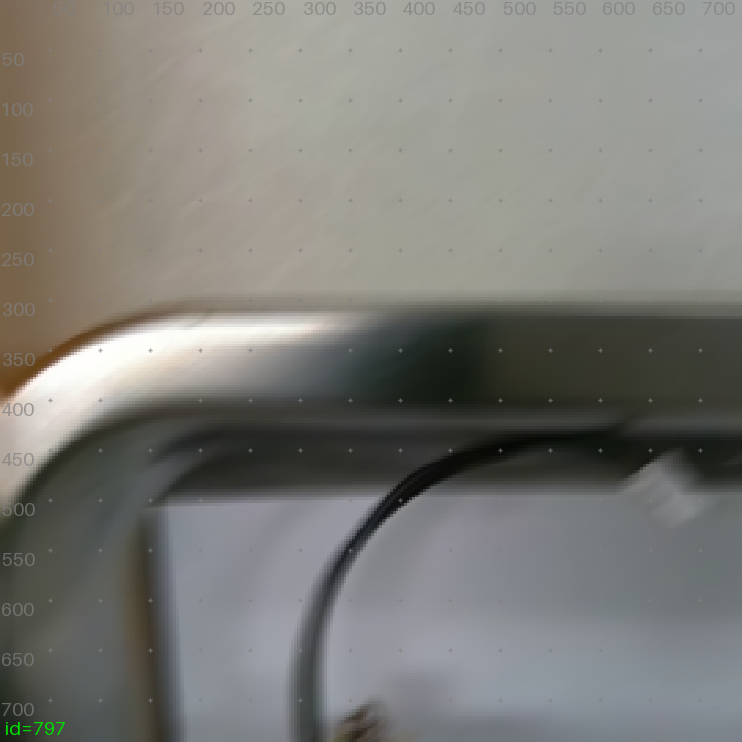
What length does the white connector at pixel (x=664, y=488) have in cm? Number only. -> 1.1
